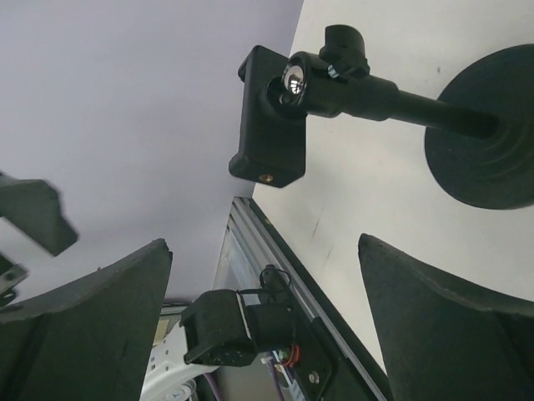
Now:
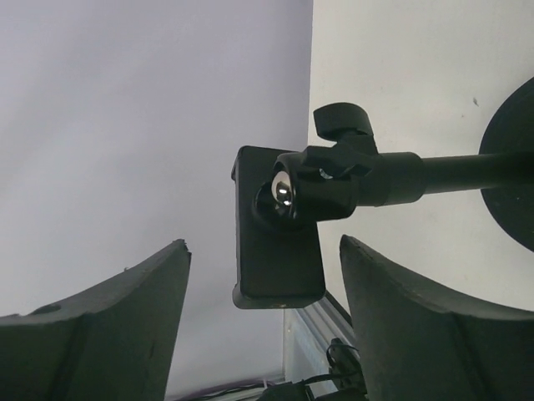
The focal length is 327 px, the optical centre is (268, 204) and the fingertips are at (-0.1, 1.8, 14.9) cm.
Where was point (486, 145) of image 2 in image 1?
[442, 98]
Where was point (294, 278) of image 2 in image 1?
[283, 156]
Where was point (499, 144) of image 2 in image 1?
[451, 100]
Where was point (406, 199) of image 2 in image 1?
[376, 117]
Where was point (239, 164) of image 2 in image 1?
[251, 60]
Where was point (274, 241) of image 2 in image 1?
[273, 126]
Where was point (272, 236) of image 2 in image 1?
[272, 121]
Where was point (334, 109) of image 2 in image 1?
[341, 31]
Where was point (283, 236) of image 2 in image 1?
[280, 124]
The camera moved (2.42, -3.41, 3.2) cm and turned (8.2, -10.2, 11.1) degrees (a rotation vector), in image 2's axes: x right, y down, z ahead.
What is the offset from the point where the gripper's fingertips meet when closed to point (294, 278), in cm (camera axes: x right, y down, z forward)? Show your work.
In image 1: (283, 156)
Lens distortion: small
Without the rotation = (283, 156) rotated by (-8.2, 10.2, -11.1) degrees = (336, 195)
Disparity in y = 195 - 278 = -83 px
Pixels from centre = 195 - 204 = -9 px
Depth = (focal length * move down - pixels from centre * move ahead) / disparity = (327 * (-3.41) - (-9) * 3.2) / (-83) = (-1115.07 - (-28.8)) / (-83) = -1086.27 / (-83) = 13.1 cm
Right of the camera = (x - centre x) * depth / focal length = (294 - 268) * 13.1 / 327 = 1.0 cm
Down from the camera = (y - centre y) * depth / focal length = (278 - 204) * 13.1 / 327 = 3.0 cm
From the fingertips = (right, down, depth) - fingertips = (1.0, 3.0, 13.1) - (-0.1, 1.8, 14.9) = (1.1, 1.2, -1.8) cm
Between the fingers? yes
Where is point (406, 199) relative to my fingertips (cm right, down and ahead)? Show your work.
In image 1: (376, 117)
Lens distortion: small
Without the rotation = (376, 117) rotated by (-8.2, 10.2, -11.1) degrees = (424, 135)
Disparity in y = 135 - 199 = -64 px
Pixels from centre = 135 - 204 = -69 px
Depth = (focal length * move down - pixels from centre * move ahead) / disparity = (327 * (-3.41) - (-69) * 3.2) / (-64) = (-1115.07 - (-220.8)) / (-64) = -894.27 / (-64) = 14.0 cm
Right of the camera = (x - centre x) * depth / focal length = (406 - 268) * 14.0 / 327 = 5.9 cm
Down from the camera = (y - centre y) * depth / focal length = (199 - 204) * 14.0 / 327 = -0.2 cm
From the fingertips = (right, down, depth) - fingertips = (5.9, -0.2, 14.0) - (-0.1, 1.8, 14.9) = (6.0, -2.0, -0.9) cm
Between the fingers? no
